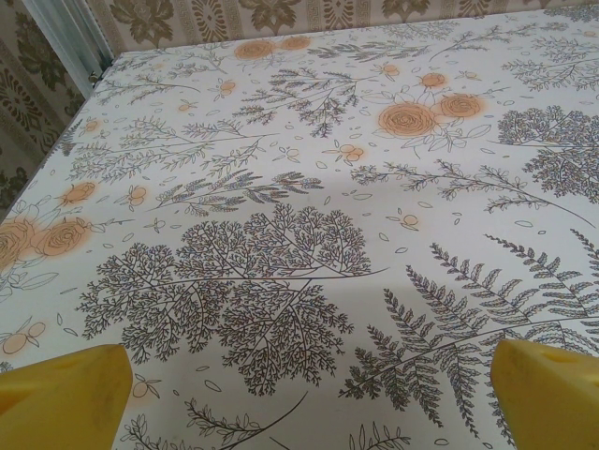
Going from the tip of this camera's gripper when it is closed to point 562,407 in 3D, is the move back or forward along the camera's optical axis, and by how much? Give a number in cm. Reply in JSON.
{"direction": "back", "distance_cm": 2.5}

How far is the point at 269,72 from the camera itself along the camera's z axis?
0.325 m

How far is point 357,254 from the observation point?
19.3 centimetres

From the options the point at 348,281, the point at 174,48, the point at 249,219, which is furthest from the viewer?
the point at 174,48

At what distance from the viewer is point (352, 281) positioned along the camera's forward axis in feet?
0.602

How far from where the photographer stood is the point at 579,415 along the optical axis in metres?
0.065

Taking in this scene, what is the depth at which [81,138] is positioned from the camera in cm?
29.3

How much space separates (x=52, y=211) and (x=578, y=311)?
306 millimetres

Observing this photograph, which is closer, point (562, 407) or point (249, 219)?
point (562, 407)

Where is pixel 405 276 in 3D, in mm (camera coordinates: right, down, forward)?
(52, 25, 182)

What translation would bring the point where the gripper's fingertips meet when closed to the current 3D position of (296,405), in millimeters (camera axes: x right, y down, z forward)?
(-4, 40, 57)

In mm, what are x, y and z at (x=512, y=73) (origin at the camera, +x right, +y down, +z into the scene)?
(164, -118, 282)

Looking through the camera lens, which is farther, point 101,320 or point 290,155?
point 290,155

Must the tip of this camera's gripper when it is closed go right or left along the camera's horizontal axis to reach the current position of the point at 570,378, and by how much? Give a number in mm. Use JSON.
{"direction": "right", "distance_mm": 49}

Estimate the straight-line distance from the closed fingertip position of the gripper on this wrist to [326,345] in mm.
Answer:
74

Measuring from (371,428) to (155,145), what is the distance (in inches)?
9.37

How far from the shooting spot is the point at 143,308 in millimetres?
188

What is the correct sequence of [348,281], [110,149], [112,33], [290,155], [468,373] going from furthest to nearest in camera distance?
[112,33] → [110,149] → [290,155] → [348,281] → [468,373]

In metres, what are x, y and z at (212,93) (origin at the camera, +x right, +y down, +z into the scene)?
(-0.077, -0.114, 0.313)

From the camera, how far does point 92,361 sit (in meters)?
0.080

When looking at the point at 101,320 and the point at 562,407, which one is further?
the point at 101,320

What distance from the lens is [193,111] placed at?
0.300m

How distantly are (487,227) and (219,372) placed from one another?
6.08 inches

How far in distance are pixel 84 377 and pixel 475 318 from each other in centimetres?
15.3

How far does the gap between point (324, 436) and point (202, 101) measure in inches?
10.46

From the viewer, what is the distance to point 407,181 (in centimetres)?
22.3

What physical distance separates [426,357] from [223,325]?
3.72 inches
